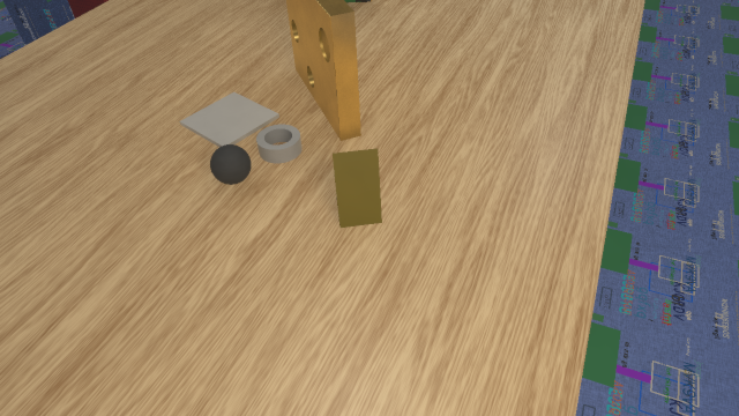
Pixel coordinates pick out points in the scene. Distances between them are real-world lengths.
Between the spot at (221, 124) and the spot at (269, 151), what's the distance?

10.3 cm

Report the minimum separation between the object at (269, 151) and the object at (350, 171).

11.2 cm

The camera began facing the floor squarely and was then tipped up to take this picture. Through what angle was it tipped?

47 deg

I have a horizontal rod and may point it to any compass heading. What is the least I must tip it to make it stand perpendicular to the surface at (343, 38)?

0 deg

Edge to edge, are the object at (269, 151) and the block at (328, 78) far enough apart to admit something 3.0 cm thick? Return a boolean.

true

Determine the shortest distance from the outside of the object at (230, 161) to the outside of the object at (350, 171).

11.2 cm

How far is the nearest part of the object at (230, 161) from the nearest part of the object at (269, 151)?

2.2 cm

